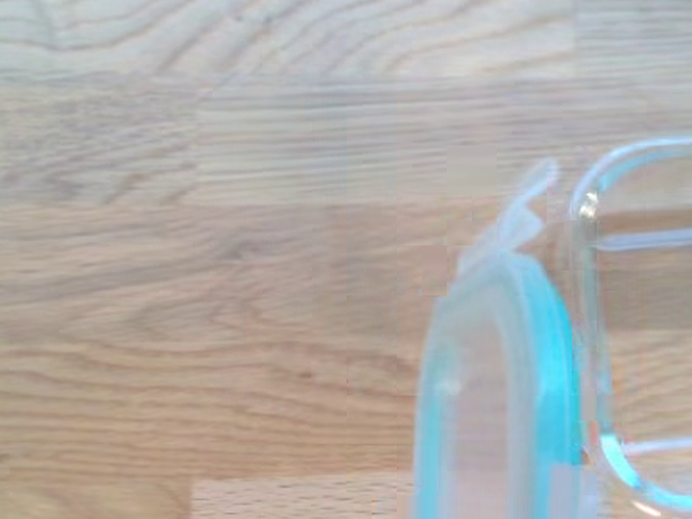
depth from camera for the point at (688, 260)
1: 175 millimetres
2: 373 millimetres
2
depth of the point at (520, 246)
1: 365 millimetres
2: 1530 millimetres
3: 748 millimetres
1
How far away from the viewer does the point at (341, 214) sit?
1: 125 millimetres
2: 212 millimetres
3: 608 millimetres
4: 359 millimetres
4
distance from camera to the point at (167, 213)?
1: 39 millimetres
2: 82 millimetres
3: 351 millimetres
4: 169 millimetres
3
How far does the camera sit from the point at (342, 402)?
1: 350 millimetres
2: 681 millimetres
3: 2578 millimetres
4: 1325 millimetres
1
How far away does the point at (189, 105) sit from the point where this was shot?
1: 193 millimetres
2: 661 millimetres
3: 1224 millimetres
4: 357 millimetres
4
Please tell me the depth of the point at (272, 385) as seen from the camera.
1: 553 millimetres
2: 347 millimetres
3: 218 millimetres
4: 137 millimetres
2
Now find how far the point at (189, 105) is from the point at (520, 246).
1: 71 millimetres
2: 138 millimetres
2
